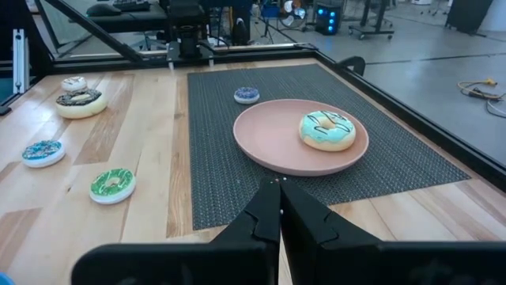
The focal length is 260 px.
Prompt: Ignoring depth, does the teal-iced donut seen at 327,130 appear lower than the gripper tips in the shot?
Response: No.

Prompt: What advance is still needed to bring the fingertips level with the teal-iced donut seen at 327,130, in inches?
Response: 9.9 in.

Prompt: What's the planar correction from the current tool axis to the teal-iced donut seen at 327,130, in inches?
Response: Right by 3.7 in and down by 2.1 in.

